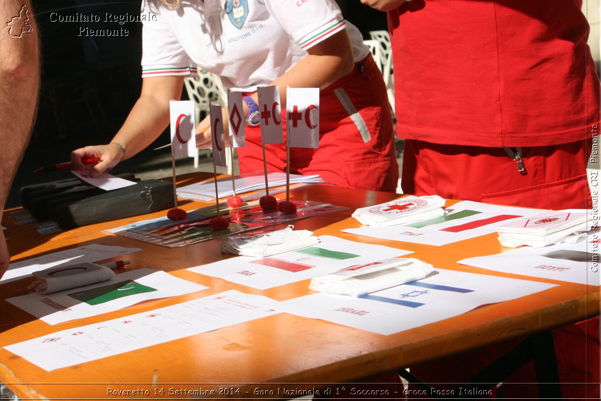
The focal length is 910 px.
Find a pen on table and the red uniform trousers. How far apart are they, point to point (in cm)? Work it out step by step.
Pen on table: pixel (66, 165), depth ~ 154.8 cm
Red uniform trousers: pixel (339, 137), depth ~ 161.2 cm
Offset across the image ~ 46.9 cm
Depth offset = 161.2 - 154.8 = 6.4 cm
Straight-line distance = sqrt(offset across the image**2 + depth offset**2) = sqrt(46.9**2 + 6.4**2) = 47.3 cm
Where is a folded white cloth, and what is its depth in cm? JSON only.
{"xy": [371, 276], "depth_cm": 99.5}
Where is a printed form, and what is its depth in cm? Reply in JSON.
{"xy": [144, 328], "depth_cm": 95.3}
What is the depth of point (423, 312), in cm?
92.3
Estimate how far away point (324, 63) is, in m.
1.500
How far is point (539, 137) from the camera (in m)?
1.340
